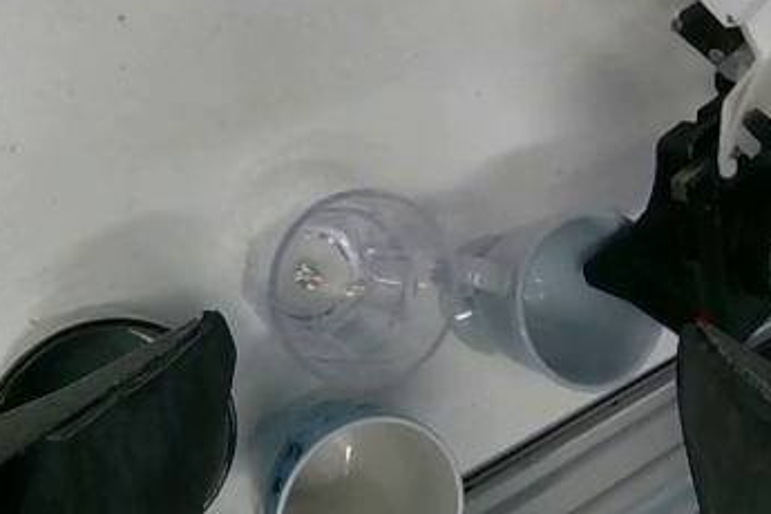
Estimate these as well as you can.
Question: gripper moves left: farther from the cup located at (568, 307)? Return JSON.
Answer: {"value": true}

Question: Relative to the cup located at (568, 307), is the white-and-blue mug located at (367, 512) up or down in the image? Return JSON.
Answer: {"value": "down"}

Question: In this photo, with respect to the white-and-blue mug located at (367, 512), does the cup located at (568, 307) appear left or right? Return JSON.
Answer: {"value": "right"}

